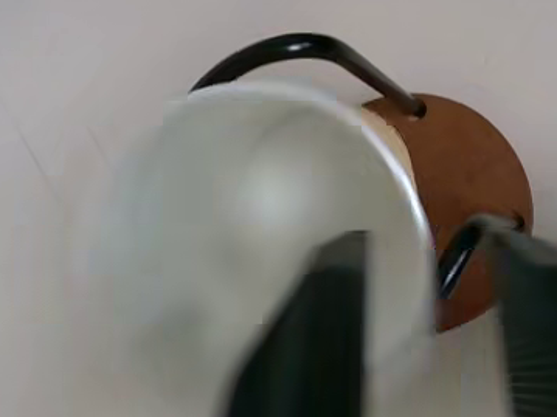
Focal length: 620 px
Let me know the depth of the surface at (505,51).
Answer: 0.243 meters
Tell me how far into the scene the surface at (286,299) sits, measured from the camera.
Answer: 0.080 meters
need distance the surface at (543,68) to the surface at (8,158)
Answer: 0.292 meters
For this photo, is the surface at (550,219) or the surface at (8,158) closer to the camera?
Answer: The surface at (550,219)
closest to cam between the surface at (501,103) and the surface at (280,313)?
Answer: The surface at (280,313)
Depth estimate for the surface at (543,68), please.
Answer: 0.237 meters
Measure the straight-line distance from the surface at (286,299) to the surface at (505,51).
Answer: 0.203 meters
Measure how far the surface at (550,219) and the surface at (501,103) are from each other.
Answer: 0.052 meters
